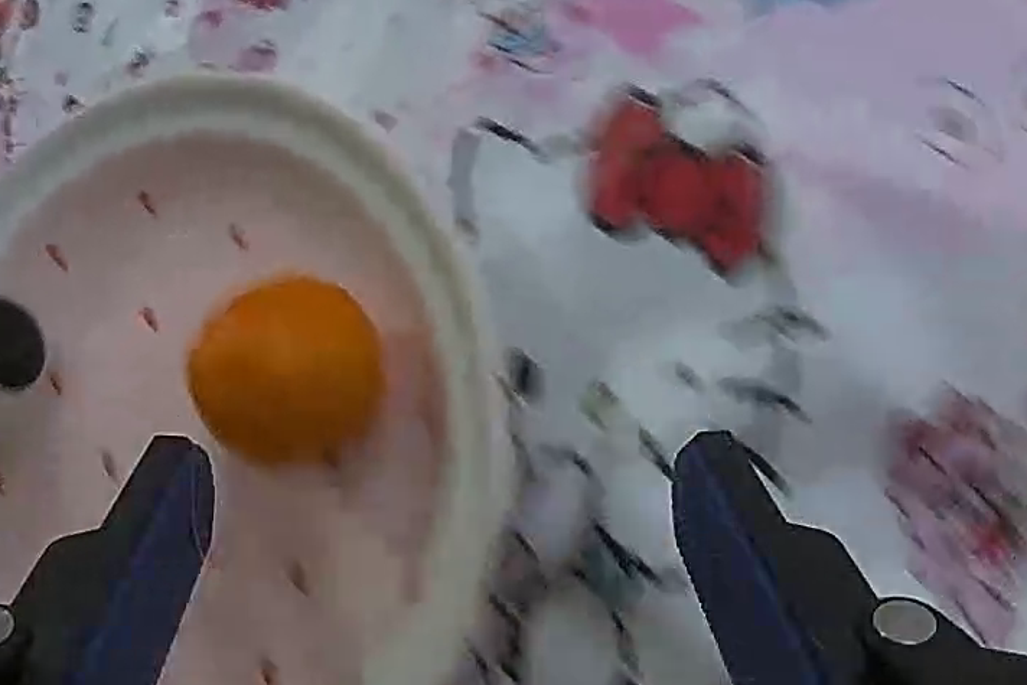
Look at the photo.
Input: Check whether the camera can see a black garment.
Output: Nope
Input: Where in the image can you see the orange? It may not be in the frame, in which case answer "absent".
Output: [286, 368]
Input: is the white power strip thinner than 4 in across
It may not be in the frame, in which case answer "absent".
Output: absent
